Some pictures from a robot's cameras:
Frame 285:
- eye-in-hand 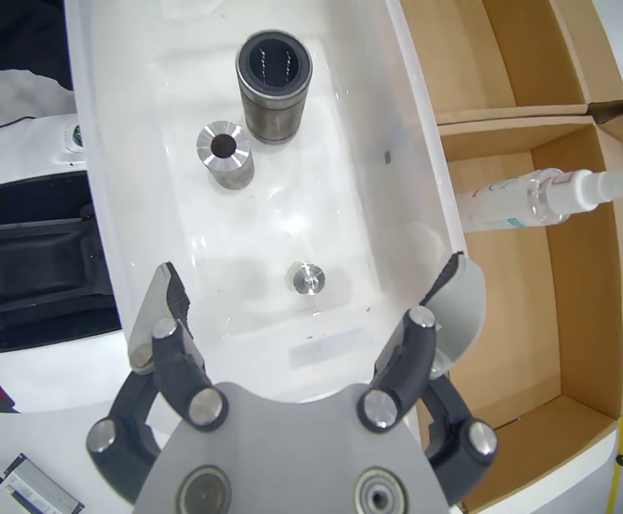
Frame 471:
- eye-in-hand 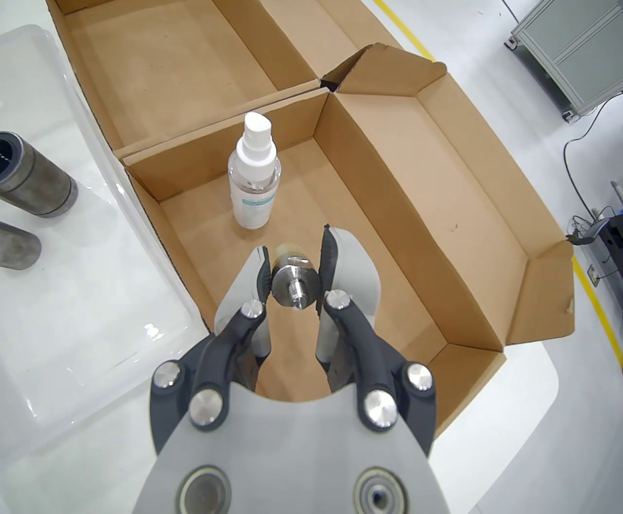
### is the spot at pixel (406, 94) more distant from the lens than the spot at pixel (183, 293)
Yes

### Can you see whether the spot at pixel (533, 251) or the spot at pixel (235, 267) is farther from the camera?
The spot at pixel (533, 251)

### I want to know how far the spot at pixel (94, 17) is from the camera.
27.1 cm

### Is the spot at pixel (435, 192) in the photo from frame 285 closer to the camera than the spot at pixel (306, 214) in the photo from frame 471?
Yes

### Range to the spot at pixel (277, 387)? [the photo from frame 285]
21.6 cm

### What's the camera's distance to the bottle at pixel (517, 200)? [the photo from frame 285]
15.6 cm

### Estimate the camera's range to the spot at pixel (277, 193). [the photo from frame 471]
27.0 cm

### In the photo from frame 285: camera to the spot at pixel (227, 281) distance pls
21.1 cm

